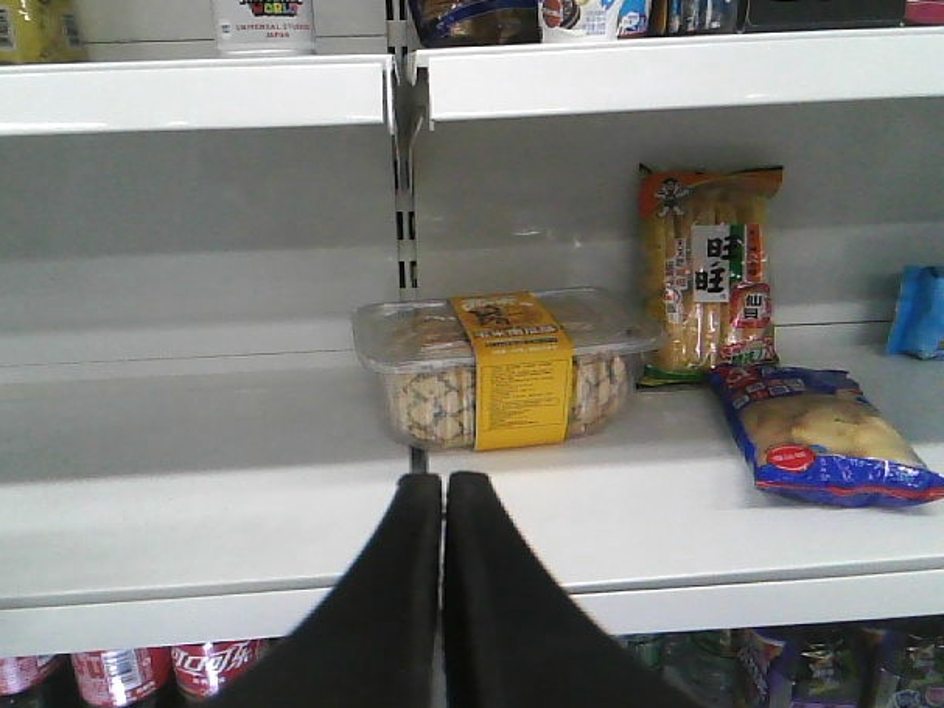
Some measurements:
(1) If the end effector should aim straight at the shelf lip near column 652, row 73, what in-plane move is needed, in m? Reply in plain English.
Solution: The lateral and vertical move bringing the gripper in line with the shelf lip near column 652, row 73 is 0.094 meters right and 0.060 meters up.
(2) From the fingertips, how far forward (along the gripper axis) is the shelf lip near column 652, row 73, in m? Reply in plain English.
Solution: Projected onto the approach axis, the distance from the fingertips to the shelf lip near column 652, row 73 comes to 0.262 meters.
